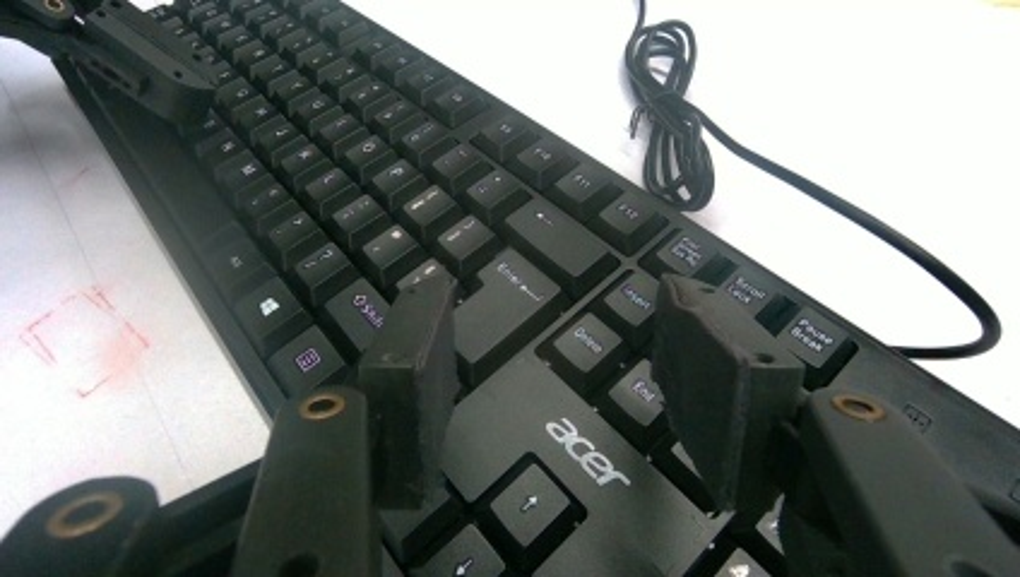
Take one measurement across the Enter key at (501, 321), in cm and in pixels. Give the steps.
True size ≈ 2.0 cm
Endpoints: (477, 291), (521, 345)
Apparent size = √((521 - 477)² + (345 - 291)²) = 70 px
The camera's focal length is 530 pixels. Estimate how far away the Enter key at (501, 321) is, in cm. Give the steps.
Distance = focal length · true size / apparent size = 530 · 2.0 / 70 = 15.1 cm
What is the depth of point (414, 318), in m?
0.085
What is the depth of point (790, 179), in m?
0.139
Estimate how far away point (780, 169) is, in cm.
14.2
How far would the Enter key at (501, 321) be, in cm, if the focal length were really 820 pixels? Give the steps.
Distance = focal length · true size / apparent size = 820 · 2.0 / 70 = 23.4 cm
